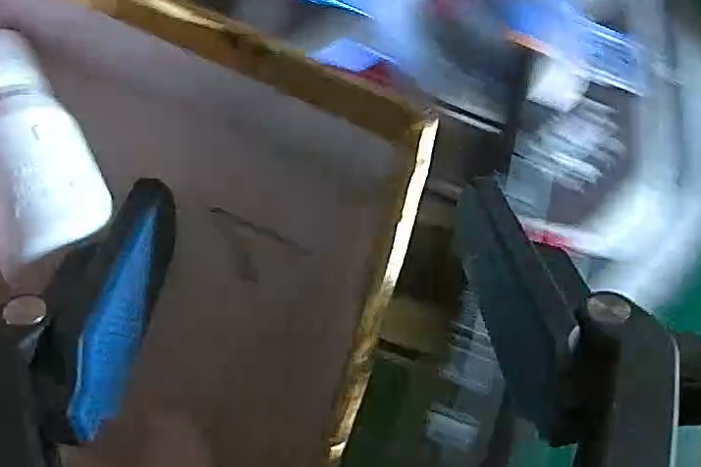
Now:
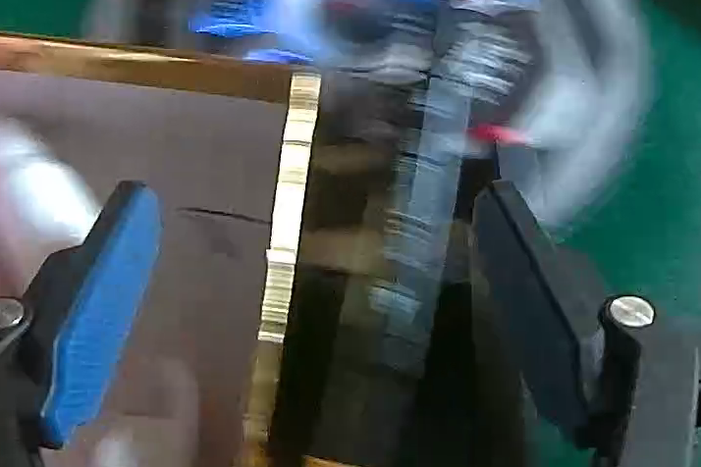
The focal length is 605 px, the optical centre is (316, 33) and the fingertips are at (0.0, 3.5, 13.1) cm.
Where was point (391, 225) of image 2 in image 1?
[454, 340]
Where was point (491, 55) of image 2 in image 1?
[586, 137]
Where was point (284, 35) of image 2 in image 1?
[380, 27]
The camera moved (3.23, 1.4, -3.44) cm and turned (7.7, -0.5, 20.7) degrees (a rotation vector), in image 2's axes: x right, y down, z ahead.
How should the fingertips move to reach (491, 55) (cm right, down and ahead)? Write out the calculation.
Same point in image 1: (586, 137)
Lens distortion: too large to triangulate
Depth ≈ 19.1 cm
Right of the camera ≈ 5.7 cm
Down from the camera ≈ 0.7 cm
Offset = (right, down, depth) - fingertips = (5.7, 0.7, 19.1) - (0.0, 3.5, 13.1) = (5.7, -2.8, 6.0) cm
Between the fingers? no
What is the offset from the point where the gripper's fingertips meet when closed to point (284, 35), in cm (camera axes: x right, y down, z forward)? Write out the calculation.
Same point in image 1: (380, 27)
Lens distortion: small
With the camera's turn undone = (380, 27) rotated by (-7.7, 0.5, -20.7) degrees = (394, 84)
Disparity in x = 394 - 284 = 110 px
Pixels from centre = 394 - 316 = 78 px
Depth = (focal length * move right - pixels from centre * move ahead) / disparity = (605 * 3.23 - 78 * (-3.44)) / 110 = (1954.15 - (-268.32)) / 110 = 2222.47 / 110 = 20.2 cm
Right of the camera = (x - centre x) * depth / focal length = (284 - 316) * 20.2 / 605 = -1.1 cm
Down from the camera = (y - centre y) * depth / focal length = (35 - 33) * 20.2 / 605 = 0.1 cm
Offset = (right, down, depth) - fingertips = (-1.1, 0.1, 20.2) - (0.0, 3.5, 13.1) = (-1.1, -3.4, 7.1) cm
Between the fingers? no
